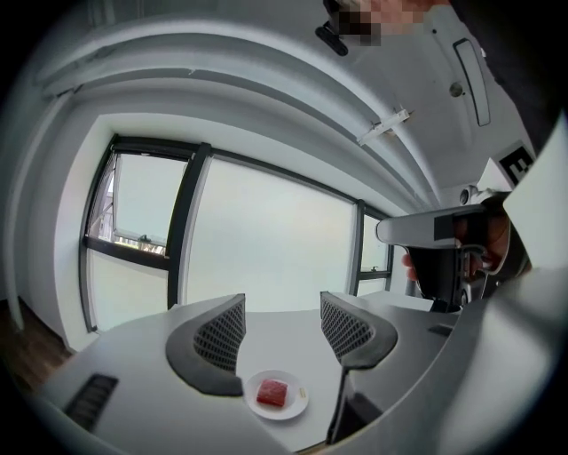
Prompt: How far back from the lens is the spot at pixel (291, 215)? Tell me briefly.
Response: Looking through the camera, the spot at pixel (291, 215) is about 114.9 cm away.

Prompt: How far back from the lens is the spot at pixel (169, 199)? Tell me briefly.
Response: Looking through the camera, the spot at pixel (169, 199) is about 78.8 cm away.

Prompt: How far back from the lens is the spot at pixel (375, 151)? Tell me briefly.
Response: Looking through the camera, the spot at pixel (375, 151) is about 89.4 cm away.

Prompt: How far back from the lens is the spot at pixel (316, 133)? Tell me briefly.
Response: Looking through the camera, the spot at pixel (316, 133) is about 88.7 cm away.

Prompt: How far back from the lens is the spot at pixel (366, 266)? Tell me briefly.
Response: Looking through the camera, the spot at pixel (366, 266) is about 150.9 cm away.

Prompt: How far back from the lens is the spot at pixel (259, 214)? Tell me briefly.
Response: Looking through the camera, the spot at pixel (259, 214) is about 103.6 cm away.

